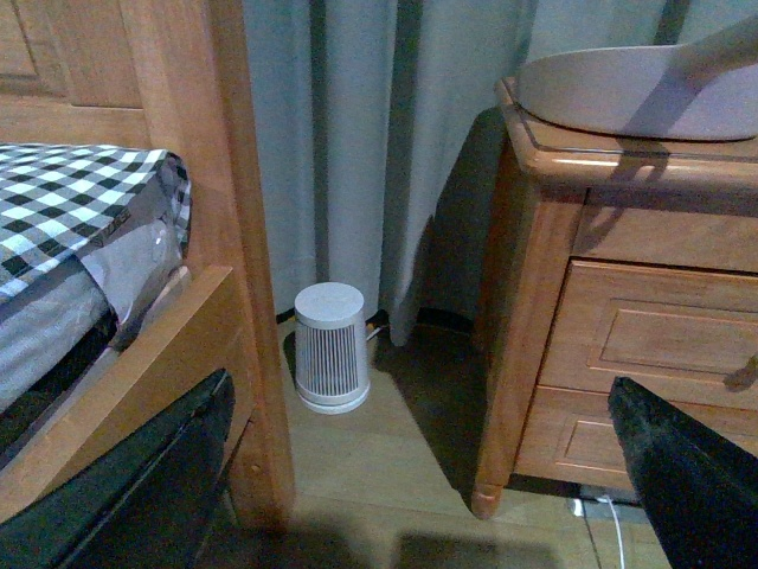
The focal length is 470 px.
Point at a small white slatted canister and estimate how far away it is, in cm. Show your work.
Pixel: (329, 360)
Edge pixels: (331, 282), (333, 412)
Span in the image = √((333 − 331)² + (412 − 282)²) = 130 px
True span ≈ 22.4 cm
Depth = focal length × true span / span in the image = 470 × 22.4 / 130 = 81.0 cm
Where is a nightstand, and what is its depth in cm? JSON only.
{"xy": [615, 308], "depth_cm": 42.2}
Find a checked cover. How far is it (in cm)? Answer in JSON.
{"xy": [70, 227], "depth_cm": 25.6}
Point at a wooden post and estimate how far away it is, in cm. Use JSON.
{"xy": [243, 236], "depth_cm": 39.8}
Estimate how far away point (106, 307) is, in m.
0.283
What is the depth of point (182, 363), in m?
0.324
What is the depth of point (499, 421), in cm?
52.5
